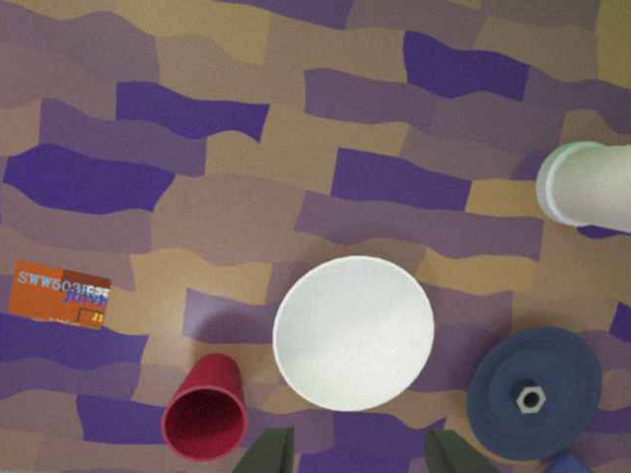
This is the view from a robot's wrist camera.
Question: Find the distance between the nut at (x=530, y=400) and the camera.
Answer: Looks like 50.1 cm.

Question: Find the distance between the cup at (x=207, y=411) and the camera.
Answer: Looks like 44.0 cm.

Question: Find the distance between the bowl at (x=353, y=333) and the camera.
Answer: Looks like 46.7 cm.

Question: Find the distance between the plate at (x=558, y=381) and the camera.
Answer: Looks like 50.8 cm.

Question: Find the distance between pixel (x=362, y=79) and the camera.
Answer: Looks like 42.4 cm.

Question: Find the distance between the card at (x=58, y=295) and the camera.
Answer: Looks like 42.7 cm.

